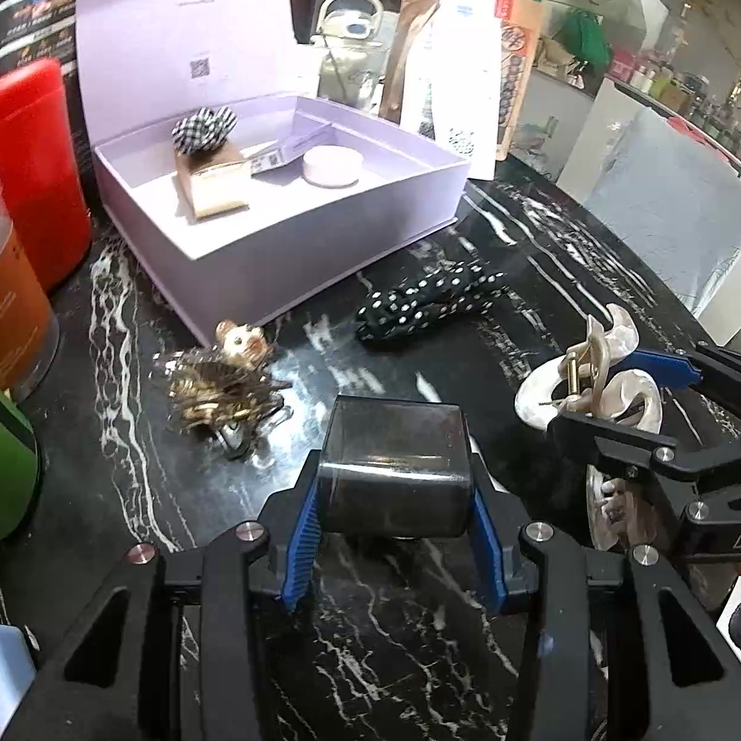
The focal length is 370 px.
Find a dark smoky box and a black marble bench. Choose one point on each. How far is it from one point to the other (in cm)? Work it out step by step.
Dark smoky box: pixel (395, 476), depth ≈ 9.4 cm
Black marble bench: pixel (543, 259), depth ≈ 28.7 cm
Difference across the image ≈ 17.6 cm
Depth difference = 28.7 − 9.4 = 19.3 cm
Straight-line distance = √(difference across the image² + depth difference²) = √(17.6² + 19.3²) = 26.1 cm
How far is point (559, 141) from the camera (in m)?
1.756
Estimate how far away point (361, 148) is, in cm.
30.1
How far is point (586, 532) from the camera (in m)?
0.151
